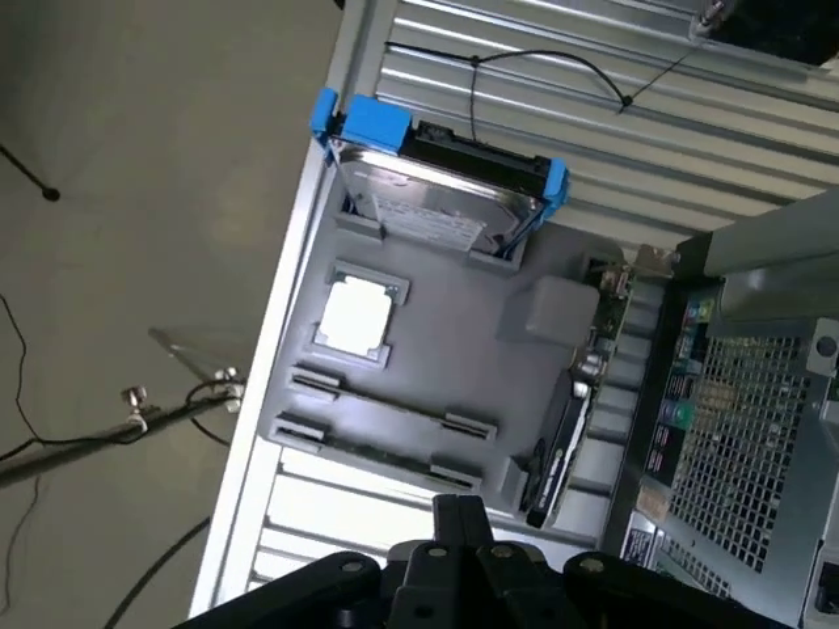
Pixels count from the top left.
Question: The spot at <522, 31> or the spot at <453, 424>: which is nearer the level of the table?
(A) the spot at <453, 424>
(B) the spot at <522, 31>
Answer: B

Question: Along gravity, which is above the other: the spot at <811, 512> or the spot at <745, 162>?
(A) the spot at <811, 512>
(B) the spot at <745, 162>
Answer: A

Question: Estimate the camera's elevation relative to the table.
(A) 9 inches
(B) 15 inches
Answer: B

